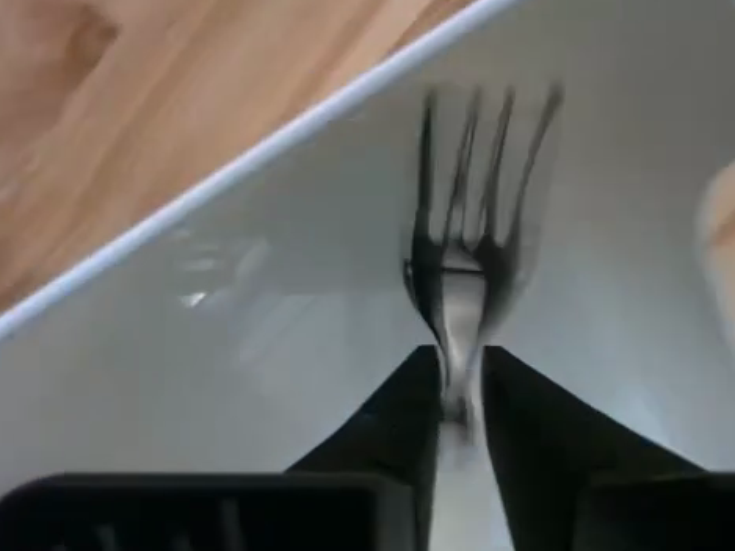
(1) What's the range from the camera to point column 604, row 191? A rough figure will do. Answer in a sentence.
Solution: From where the picture was taken, point column 604, row 191 is about 130 millimeters away.
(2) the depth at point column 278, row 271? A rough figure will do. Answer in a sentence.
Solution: The image puts point column 278, row 271 at a depth of 132 millimeters.
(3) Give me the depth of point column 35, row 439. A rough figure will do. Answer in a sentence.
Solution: Point column 35, row 439 appears at a camera distance of 146 millimeters.
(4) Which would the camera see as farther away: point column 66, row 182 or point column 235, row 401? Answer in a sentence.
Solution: Of point column 66, row 182 and point column 235, row 401, the camera is farther from point column 235, row 401.
